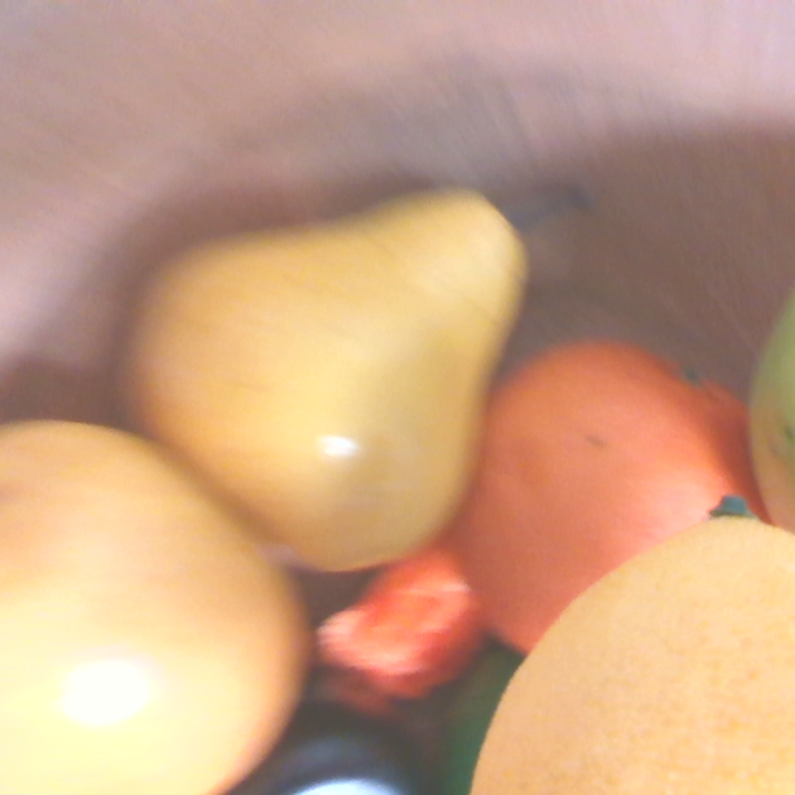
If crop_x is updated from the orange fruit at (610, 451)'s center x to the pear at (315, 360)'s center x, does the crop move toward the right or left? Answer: Left.
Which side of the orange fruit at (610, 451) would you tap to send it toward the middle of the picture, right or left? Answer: Right.
